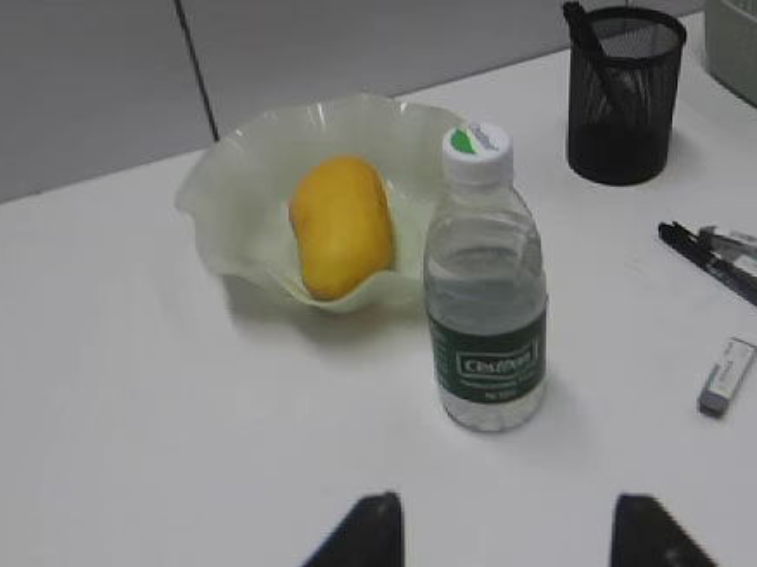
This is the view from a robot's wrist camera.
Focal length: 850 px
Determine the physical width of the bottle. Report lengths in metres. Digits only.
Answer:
0.057
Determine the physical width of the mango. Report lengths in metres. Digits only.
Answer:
0.059
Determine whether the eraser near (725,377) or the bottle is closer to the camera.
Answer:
bottle
